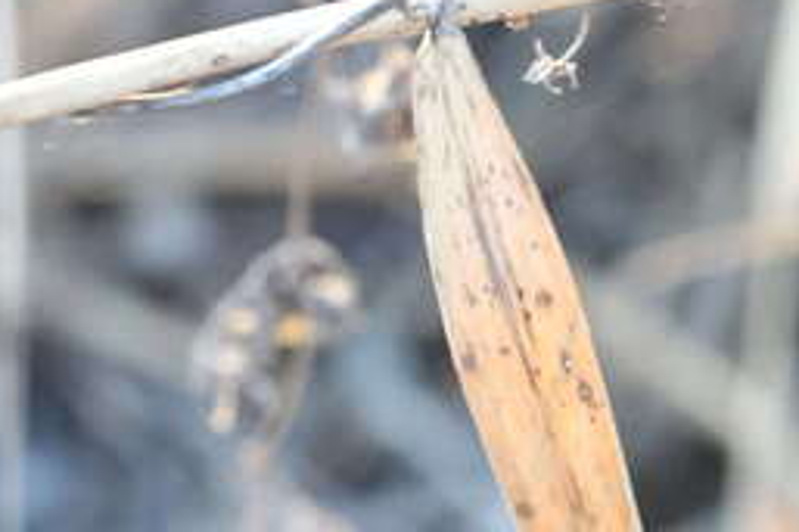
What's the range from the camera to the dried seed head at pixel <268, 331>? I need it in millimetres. 276 millimetres
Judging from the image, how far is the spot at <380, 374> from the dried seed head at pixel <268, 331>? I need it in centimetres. 11 centimetres
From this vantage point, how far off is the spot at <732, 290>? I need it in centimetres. 39 centimetres
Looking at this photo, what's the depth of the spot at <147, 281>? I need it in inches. 15 inches
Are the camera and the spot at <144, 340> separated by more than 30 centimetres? yes
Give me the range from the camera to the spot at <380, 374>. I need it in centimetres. 38 centimetres
